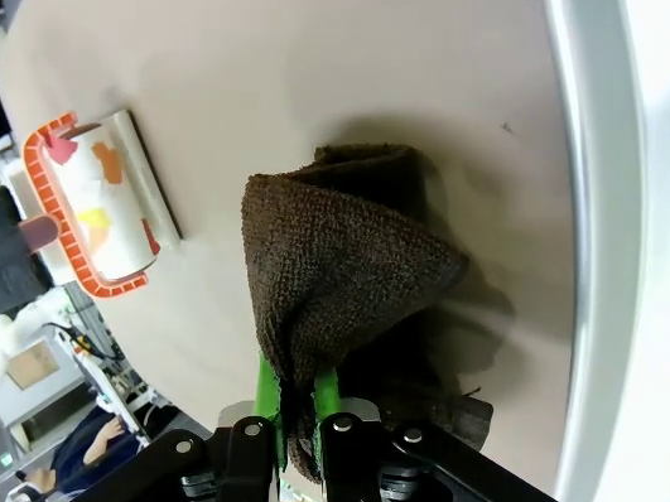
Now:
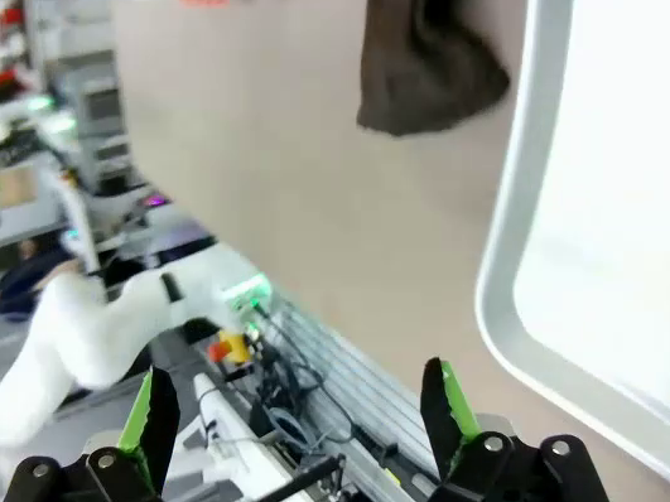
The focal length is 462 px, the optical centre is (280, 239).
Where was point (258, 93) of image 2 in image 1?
[229, 352]
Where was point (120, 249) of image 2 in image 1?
[153, 401]
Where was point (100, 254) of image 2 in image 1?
[135, 413]
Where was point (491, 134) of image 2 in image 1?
[526, 441]
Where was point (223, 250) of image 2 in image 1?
hidden
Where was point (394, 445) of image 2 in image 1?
out of view
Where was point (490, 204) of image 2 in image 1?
hidden
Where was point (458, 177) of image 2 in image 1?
hidden
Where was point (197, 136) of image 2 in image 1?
[184, 370]
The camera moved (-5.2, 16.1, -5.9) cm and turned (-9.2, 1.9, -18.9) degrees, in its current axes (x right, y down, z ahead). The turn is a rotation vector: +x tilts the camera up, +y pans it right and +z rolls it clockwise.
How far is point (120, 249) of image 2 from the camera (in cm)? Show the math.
Same point in image 1: (153, 401)
Lens distortion: too large to triangulate
Depth by eye ≈ 240.8 cm
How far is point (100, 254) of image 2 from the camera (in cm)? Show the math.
Same point in image 1: (135, 413)
Lens distortion: too large to triangulate
Depth by eye ≈ 232.5 cm
